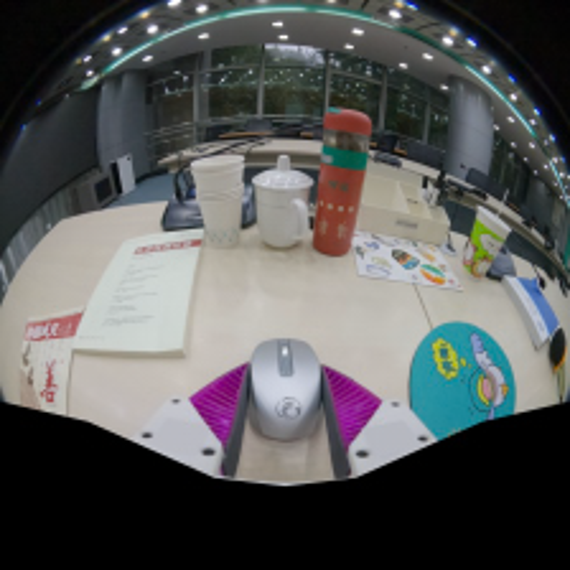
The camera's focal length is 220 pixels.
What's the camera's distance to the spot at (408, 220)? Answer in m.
0.385m
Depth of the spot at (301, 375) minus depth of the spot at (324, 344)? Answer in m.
-0.087m
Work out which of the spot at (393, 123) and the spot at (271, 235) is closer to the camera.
The spot at (271, 235)
